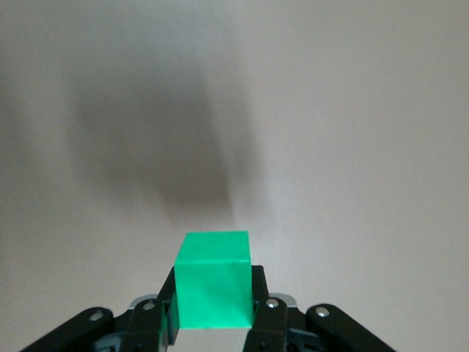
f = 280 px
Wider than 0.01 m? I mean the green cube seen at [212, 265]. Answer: yes
